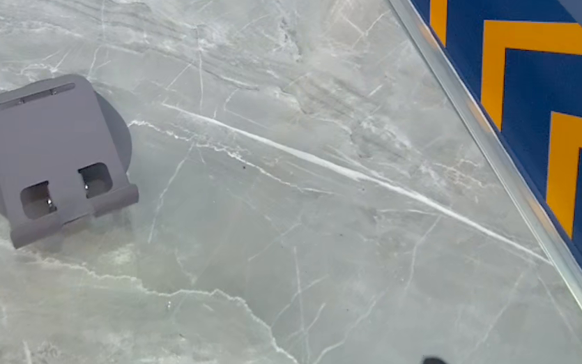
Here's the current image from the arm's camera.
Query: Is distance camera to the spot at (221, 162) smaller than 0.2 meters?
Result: no
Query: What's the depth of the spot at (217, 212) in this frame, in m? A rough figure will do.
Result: Estimated at 0.26 meters.
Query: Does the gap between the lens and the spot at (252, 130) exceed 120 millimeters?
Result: yes
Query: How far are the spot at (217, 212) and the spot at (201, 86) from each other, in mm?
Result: Straight line: 81 millimeters.
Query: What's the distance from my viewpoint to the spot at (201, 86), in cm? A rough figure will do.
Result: Looks like 29 centimeters.
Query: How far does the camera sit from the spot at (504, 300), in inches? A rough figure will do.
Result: Estimated at 11 inches.
